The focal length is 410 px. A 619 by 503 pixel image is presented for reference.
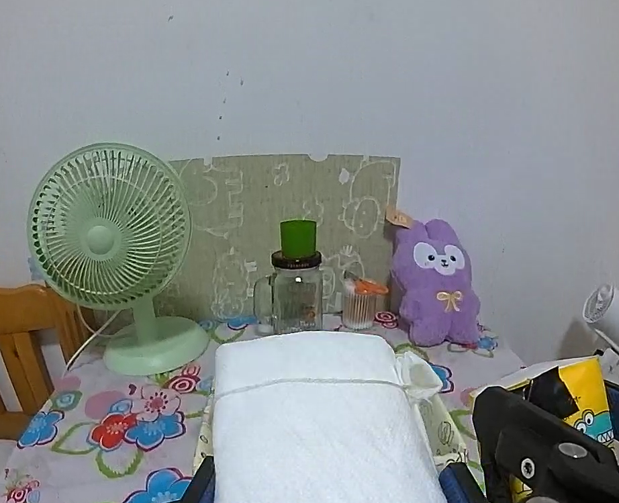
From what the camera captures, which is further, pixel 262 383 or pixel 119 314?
pixel 119 314

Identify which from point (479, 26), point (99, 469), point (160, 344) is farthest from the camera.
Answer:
point (479, 26)

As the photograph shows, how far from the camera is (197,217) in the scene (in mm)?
690

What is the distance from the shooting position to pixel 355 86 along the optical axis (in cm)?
66.3

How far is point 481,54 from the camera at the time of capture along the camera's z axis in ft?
2.171

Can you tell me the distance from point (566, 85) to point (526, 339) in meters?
0.570

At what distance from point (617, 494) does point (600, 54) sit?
983mm

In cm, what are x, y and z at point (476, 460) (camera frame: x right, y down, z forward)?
(17.4, 20.8, 36.0)

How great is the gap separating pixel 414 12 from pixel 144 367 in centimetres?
72.8

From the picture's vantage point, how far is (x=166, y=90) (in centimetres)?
62.9

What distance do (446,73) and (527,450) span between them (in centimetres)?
72.0

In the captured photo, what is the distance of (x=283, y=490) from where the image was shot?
90 millimetres

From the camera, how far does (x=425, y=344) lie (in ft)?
2.019

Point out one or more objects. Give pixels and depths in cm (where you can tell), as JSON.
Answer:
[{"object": "green fan", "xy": [107, 252], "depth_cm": 44.9}, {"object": "purple plush", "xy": [438, 285], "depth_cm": 62.5}, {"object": "yellow pack", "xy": [575, 389], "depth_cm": 11.4}, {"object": "glass jar", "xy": [298, 299]}]

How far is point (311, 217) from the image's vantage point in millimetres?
712

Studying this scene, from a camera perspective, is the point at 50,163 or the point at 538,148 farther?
the point at 538,148

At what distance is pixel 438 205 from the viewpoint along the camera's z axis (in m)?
0.728

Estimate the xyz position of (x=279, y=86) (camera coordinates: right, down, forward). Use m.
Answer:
(-0.051, -0.278, 0.651)
